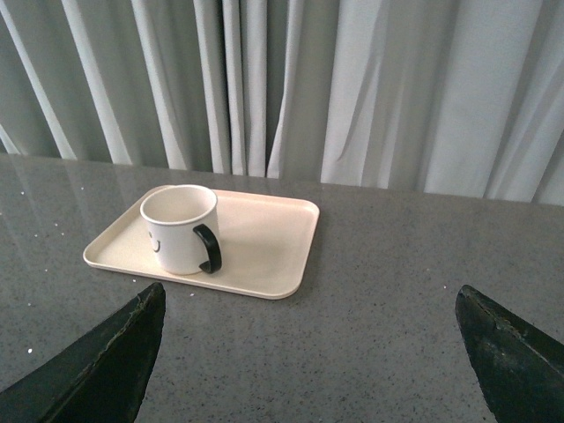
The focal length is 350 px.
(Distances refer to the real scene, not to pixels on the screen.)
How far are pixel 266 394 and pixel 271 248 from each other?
219mm

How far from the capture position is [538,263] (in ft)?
1.553

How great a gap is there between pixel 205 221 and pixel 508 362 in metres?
0.369

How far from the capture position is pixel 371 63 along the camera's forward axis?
514 millimetres

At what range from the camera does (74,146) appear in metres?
0.780

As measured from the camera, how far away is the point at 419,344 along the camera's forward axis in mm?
364

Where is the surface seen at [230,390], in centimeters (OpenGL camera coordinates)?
(-4.8, -16.2, -32.2)

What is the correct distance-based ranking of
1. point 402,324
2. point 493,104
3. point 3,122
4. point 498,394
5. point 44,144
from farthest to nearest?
point 44,144 > point 3,122 > point 493,104 > point 402,324 > point 498,394

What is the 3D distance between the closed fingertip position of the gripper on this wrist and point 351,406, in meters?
0.260

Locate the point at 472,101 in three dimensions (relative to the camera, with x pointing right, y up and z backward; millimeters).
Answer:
(289, 173, -528)

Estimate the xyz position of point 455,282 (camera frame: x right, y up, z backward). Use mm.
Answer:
(219, -85, -442)

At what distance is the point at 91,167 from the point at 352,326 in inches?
25.93

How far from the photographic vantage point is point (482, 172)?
0.585 meters

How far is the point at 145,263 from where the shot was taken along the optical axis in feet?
1.570

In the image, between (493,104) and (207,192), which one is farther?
(493,104)

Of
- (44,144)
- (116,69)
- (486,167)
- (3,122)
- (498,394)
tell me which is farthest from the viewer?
(44,144)

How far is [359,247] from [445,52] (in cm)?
32.1

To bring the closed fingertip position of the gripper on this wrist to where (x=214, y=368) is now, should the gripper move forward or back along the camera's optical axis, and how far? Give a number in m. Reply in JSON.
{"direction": "forward", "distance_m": 0.241}

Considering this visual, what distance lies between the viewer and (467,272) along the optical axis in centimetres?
45.8

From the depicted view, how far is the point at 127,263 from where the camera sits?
481mm

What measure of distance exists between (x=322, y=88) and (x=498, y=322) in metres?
0.577

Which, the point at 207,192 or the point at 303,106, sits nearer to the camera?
the point at 207,192

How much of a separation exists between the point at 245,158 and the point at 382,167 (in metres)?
0.264

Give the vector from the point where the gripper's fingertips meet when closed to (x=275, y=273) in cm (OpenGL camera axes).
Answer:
(-1.7, -5.3, -36.0)

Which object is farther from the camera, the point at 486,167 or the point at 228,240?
the point at 486,167

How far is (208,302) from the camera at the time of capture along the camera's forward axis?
417mm

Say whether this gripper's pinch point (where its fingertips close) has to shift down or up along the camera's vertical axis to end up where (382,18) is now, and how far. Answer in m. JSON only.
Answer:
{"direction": "up", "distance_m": 0.292}
